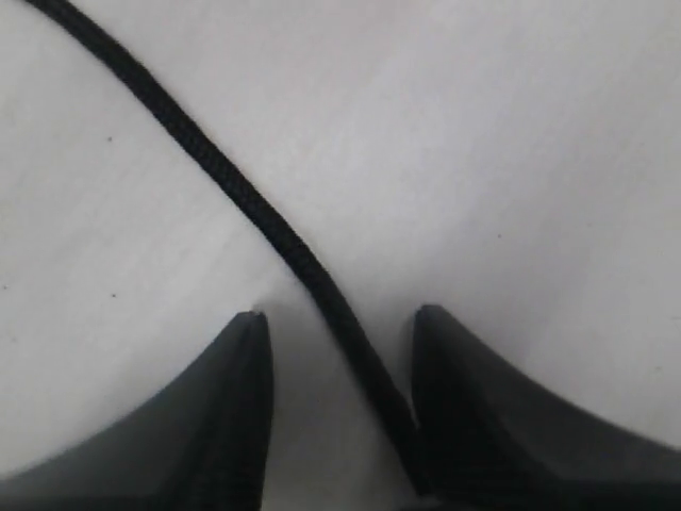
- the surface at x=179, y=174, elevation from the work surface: 0 millimeters
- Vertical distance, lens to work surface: 123 millimeters
